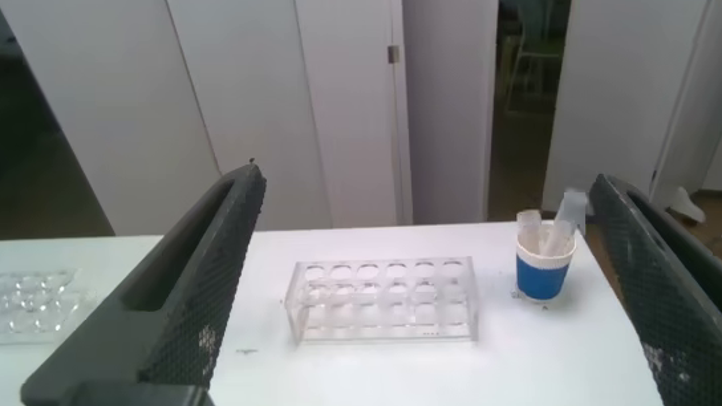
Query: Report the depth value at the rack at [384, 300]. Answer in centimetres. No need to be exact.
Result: about 54 centimetres
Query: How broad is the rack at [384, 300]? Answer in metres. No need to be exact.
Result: about 0.10 metres
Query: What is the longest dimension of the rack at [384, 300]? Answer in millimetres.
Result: about 232 millimetres
